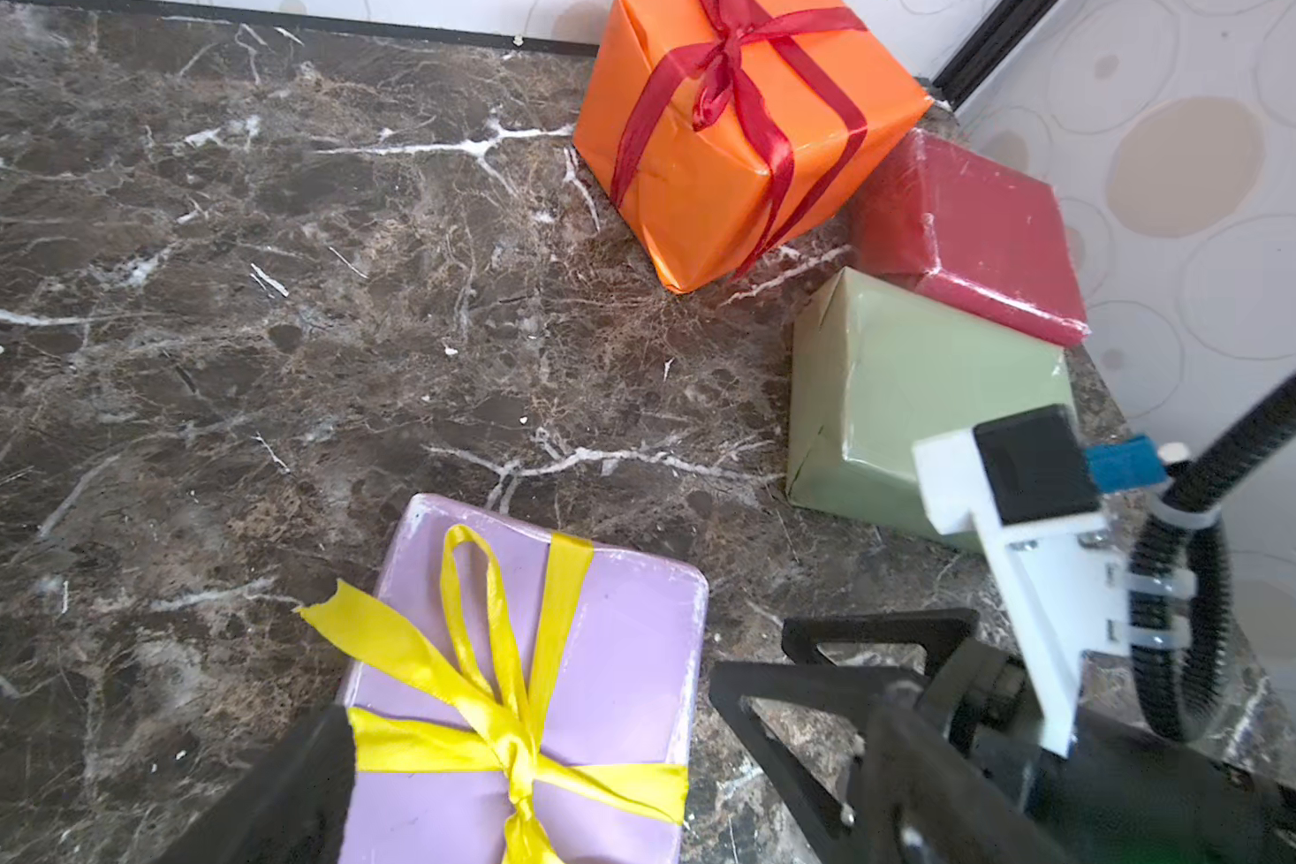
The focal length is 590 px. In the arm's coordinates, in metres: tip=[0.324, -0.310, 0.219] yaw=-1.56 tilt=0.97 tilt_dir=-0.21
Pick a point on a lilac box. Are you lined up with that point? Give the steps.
Lilac box: at (618, 663)
Where the gripper would land if it went straight down: (495, 733)
Offset right in the picture ≈ 0.047 m
Offset up in the picture ≈ 0.021 m
Picture right, in the arm's axes = (cos(yaw), sin(yaw)) = (cos(-1.56), sin(-1.56)) = (0.011, -1.000)
Picture up, in the arm's axes = (-sin(yaw), cos(yaw)) = (1.000, 0.011)
Move = offset right × picture right + offset up × picture up = 0.047 × (0.011, -1.000) + 0.021 × (1.000, 0.011) = (0.022, -0.047) m
Goal = tip + move = (0.324, -0.310) + (0.022, -0.047) = (0.346, -0.357) m
Distance to move = √(0.022² + (-0.047)²) = 0.052 m
Lined up (within 0.02 m)? 0.052 ≥ 0.02, so no
